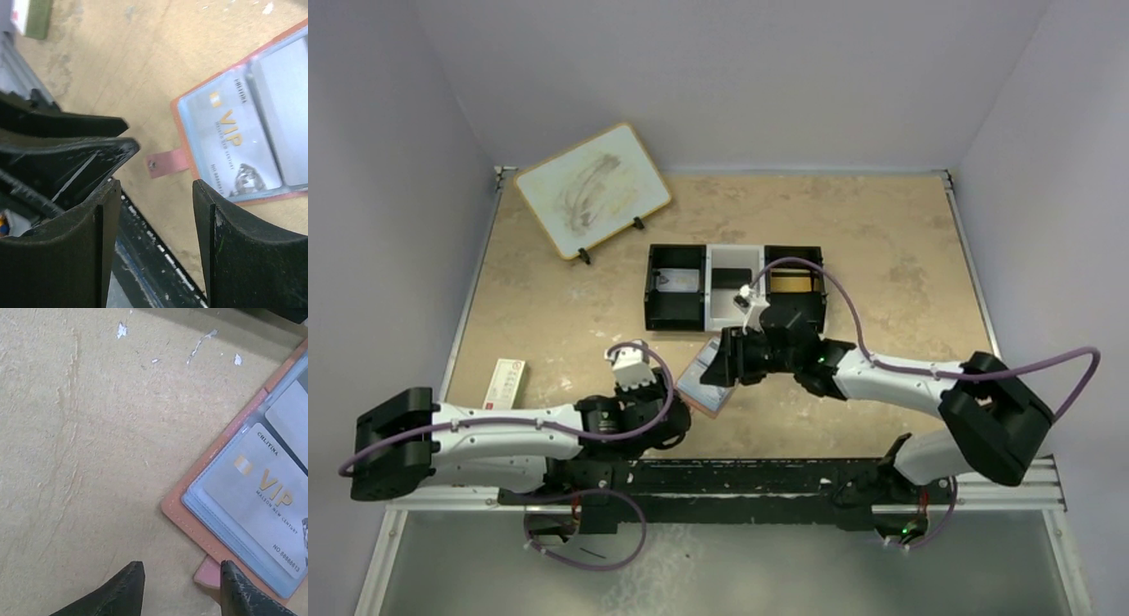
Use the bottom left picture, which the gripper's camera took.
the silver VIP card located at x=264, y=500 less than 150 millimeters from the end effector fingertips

yes

